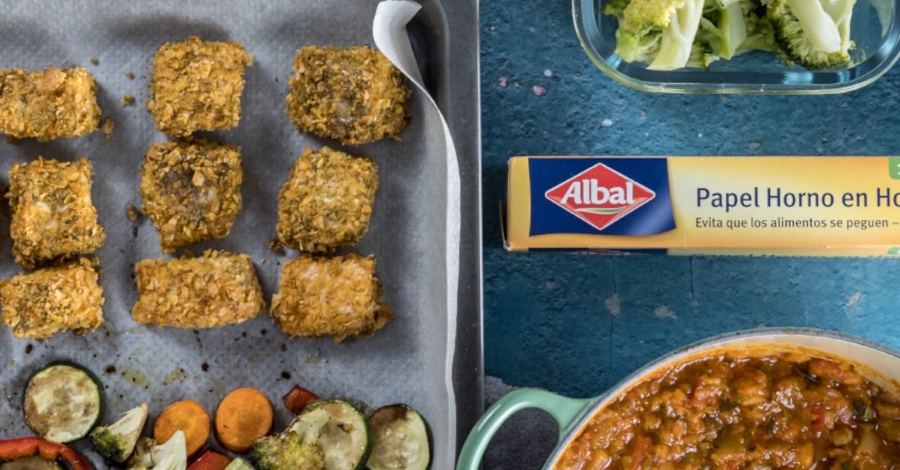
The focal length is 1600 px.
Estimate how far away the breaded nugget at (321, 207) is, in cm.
86.1
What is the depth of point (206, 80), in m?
0.863
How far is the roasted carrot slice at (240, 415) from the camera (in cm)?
86.9
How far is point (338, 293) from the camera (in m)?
0.857
